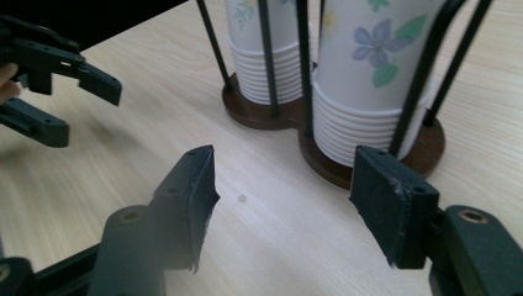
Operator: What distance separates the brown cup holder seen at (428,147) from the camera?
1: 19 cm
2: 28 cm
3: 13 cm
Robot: 1
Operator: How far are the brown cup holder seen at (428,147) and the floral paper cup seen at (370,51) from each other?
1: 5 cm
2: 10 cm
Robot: 2
